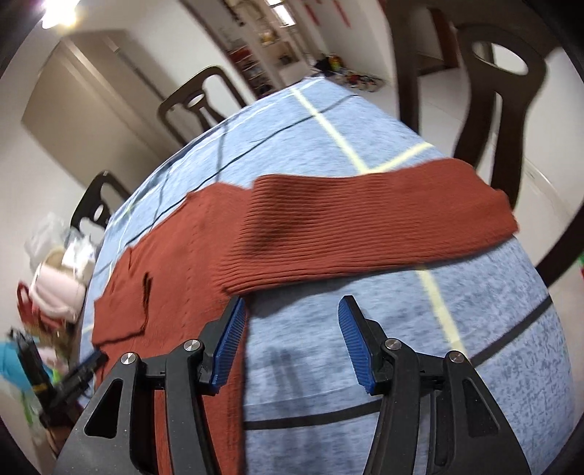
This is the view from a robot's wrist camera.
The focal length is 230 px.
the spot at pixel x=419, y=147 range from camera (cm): 15.4
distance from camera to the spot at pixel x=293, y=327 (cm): 13.2
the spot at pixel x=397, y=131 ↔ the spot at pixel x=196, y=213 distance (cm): 24.2
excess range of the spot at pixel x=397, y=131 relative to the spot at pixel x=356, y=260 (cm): 4.9
